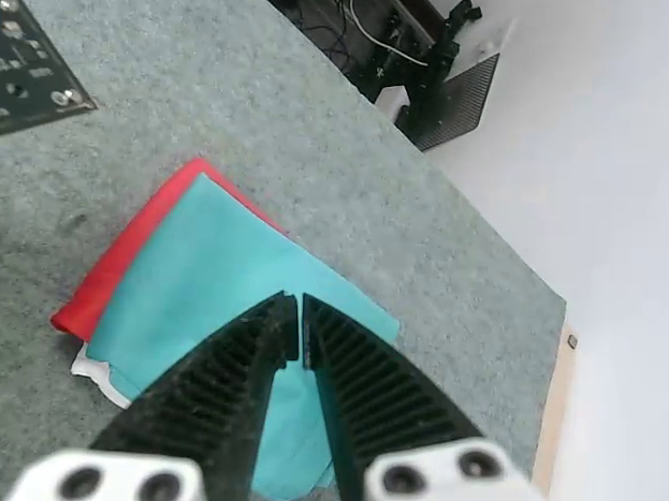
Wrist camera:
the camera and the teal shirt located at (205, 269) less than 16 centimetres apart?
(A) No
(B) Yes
A
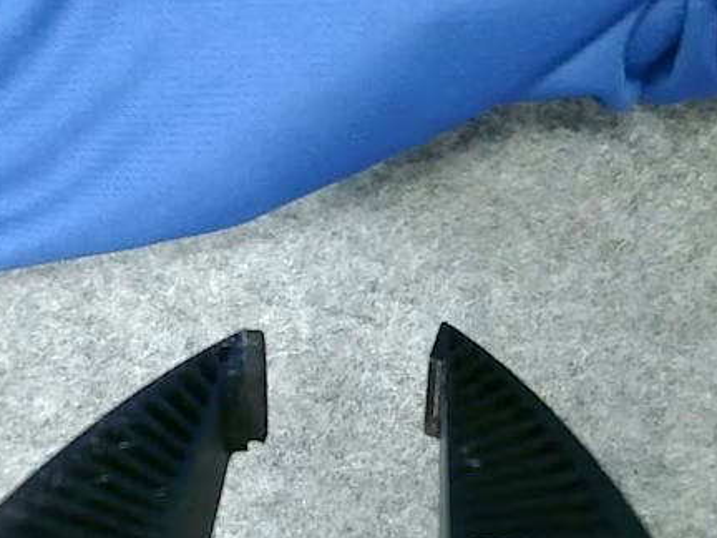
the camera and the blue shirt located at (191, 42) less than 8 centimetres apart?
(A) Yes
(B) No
B
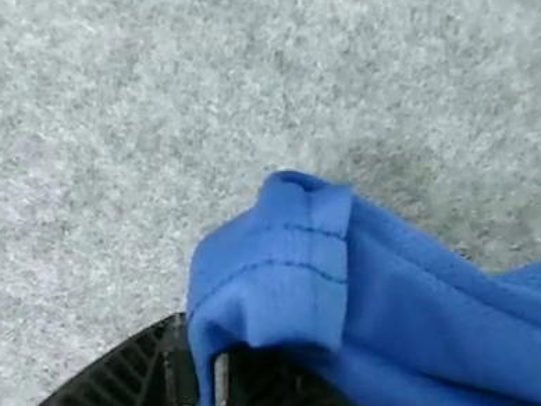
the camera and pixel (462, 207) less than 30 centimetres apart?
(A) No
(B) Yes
B
